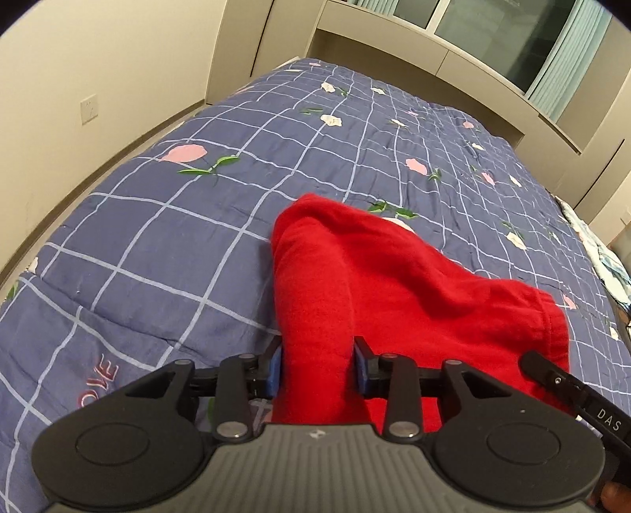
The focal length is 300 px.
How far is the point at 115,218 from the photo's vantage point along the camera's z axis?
0.188 meters

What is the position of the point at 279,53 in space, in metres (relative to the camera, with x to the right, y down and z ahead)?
(-0.212, -1.185, 1.236)

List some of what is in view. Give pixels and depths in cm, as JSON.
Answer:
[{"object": "red fleece garment", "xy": [398, 284], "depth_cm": 19.4}]

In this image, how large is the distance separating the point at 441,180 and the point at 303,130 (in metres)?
0.239

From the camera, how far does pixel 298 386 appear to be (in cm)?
11.8

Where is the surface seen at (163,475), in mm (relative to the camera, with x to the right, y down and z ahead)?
(-30, 39, 41)

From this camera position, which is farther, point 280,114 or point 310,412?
point 280,114

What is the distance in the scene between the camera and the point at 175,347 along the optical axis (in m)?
0.152

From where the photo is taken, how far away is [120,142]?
0.934 meters

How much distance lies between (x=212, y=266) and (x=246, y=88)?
504 mm

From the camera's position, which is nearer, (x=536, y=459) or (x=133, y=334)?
(x=536, y=459)

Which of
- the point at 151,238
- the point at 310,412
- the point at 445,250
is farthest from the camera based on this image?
the point at 445,250

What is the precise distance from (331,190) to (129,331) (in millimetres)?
238

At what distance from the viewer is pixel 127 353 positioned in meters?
0.138

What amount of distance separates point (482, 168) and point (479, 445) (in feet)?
2.486

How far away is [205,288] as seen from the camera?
0.589 ft

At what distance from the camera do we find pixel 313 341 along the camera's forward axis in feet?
0.420

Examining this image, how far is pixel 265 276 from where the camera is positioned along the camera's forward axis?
0.665ft
